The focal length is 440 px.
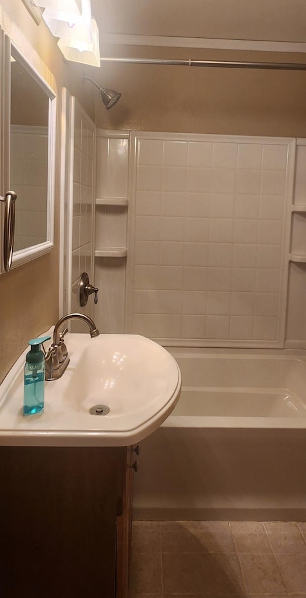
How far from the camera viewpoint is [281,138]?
8.25ft

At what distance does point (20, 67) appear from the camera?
43.4 inches

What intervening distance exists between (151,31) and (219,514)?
2436mm

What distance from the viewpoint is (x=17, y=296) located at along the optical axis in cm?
122

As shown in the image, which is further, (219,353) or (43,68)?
(219,353)

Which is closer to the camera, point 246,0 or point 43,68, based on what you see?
point 43,68

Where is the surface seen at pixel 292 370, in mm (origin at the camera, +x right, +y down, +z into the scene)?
(843, 427, 2650)

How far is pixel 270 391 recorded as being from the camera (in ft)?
8.55

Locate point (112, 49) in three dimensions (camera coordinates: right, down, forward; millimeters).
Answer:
(-228, -1403, 2381)

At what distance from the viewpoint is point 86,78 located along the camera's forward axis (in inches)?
81.0

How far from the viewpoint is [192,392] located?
257 centimetres

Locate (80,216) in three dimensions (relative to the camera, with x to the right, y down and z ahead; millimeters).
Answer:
(-347, -398, 2090)

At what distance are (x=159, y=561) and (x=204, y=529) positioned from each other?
10.2 inches

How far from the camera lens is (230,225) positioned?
2.59 meters

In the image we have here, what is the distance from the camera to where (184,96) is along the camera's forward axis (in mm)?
2467

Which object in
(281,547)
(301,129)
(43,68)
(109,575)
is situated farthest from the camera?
(301,129)

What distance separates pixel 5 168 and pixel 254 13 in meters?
1.75

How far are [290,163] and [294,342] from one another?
1.09 meters

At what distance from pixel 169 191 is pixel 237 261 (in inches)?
23.1

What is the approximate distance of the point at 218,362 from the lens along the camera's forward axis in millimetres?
2640

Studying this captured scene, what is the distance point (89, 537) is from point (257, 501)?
112 centimetres

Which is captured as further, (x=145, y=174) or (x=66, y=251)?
(x=145, y=174)

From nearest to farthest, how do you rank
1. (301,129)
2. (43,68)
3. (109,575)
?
1. (109,575)
2. (43,68)
3. (301,129)
